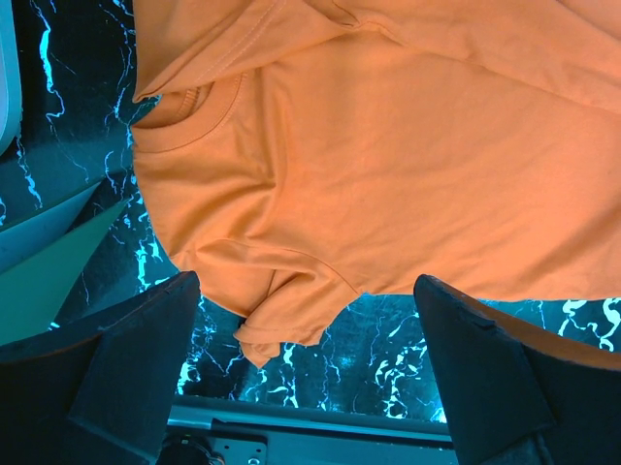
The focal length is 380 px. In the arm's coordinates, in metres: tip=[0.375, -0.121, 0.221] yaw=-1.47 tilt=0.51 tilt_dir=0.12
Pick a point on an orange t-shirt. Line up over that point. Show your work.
Orange t-shirt: at (335, 150)
Spot straight below the gripper: (312, 178)
Offset right in the picture ~ 0.020 m
Offset up in the picture ~ 0.025 m
Picture right, in the arm's axes = (cos(yaw), sin(yaw)) = (cos(-1.47), sin(-1.47)) = (0.101, -0.995)
Picture up, in the arm's axes = (-sin(yaw), cos(yaw)) = (0.995, 0.101)
Move = offset right * picture right + offset up * picture up = 0.020 * (0.101, -0.995) + 0.025 * (0.995, 0.101) = (0.027, -0.017) m
Target = tip + move = (0.375, -0.121) + (0.027, -0.017) = (0.402, -0.138) m
Distance to move = sqrt(0.027**2 + (-0.017)**2) = 0.032 m
Lined up to begin with (within 0.02 m)? 0.032 >= 0.02, so no
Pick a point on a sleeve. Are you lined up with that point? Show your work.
Sleeve: at (289, 295)
Spot straight below the gripper: (312, 178)
Offset right in the picture ~ -0.021 m
Offset up in the picture ~ -0.117 m
Picture right, in the arm's axes = (cos(yaw), sin(yaw)) = (cos(-1.47), sin(-1.47)) = (0.101, -0.995)
Picture up, in the arm's axes = (-sin(yaw), cos(yaw)) = (0.995, 0.101)
Move = offset right * picture right + offset up * picture up = -0.021 * (0.101, -0.995) + (-0.117) * (0.995, 0.101) = (-0.119, 0.009) m
Target = tip + move = (0.375, -0.121) + (-0.119, 0.009) = (0.256, -0.112) m
Distance to move = sqrt((-0.119)**2 + 0.009**2) = 0.119 m
Lined up (within 0.02 m)? 0.119 >= 0.02, so no
